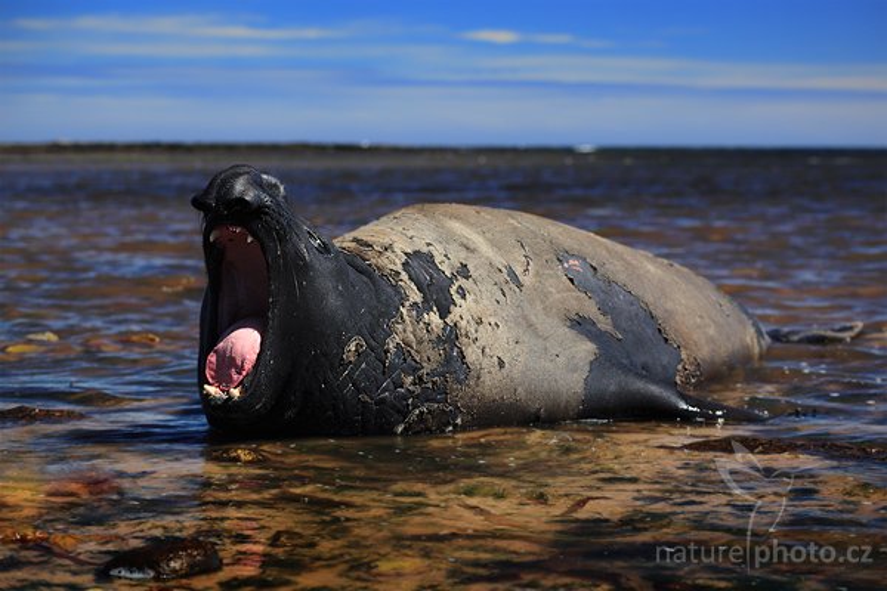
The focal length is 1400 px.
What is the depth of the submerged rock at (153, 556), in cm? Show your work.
Edges: (98, 571), (220, 557)
Actual size ≈ 32.7 cm
Size in pixels = √((220 - 98)² + (571 - 557)²) = 123 px
Distance = focal length · actual size / size in pixels = 1400 · 32.7 / 123 = 372.2 cm
